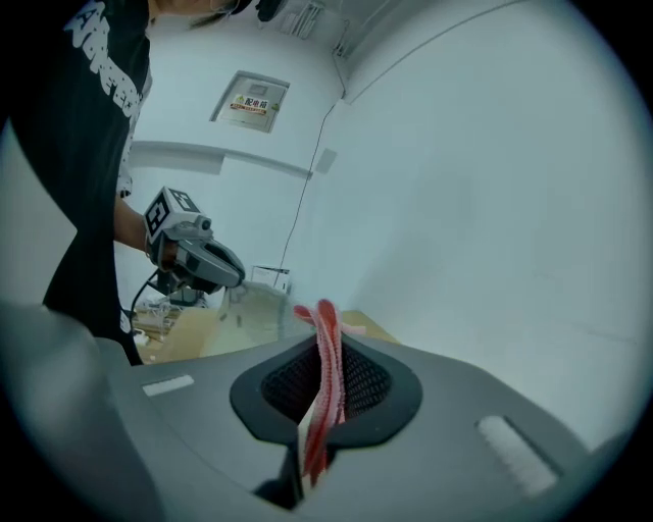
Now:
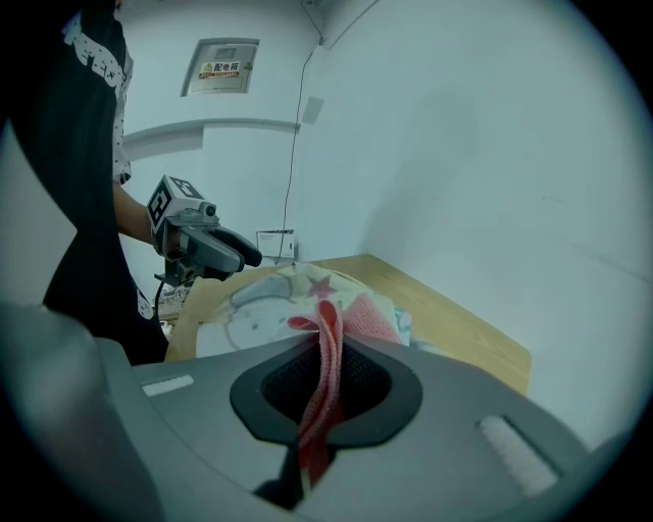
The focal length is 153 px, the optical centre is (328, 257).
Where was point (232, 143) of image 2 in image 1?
[247, 178]
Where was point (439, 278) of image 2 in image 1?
[425, 346]
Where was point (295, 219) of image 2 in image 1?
[293, 262]
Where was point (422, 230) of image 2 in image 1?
[413, 297]
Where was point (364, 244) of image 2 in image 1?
[356, 300]
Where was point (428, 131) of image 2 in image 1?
[427, 200]
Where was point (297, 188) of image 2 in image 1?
[300, 231]
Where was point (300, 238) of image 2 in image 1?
[295, 279]
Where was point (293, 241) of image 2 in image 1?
[287, 281]
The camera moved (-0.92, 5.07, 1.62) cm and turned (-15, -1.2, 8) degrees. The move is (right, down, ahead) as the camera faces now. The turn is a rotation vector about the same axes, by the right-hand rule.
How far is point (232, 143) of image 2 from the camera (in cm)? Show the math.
Match in image 1: (247, 178)
Lens distortion: too large to triangulate
Depth ≈ 79.6 cm
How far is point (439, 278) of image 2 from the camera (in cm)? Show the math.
Match in image 1: (425, 346)
Lens distortion: too large to triangulate
Depth ≈ 38.1 cm
